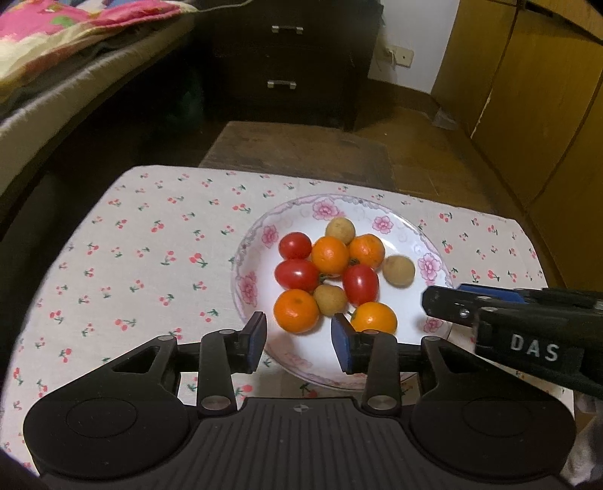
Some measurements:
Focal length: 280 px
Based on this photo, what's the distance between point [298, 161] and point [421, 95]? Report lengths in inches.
47.0 in
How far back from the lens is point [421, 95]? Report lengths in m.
1.160 m
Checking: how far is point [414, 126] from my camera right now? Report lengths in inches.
44.0 in
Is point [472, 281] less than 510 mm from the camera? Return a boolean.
true
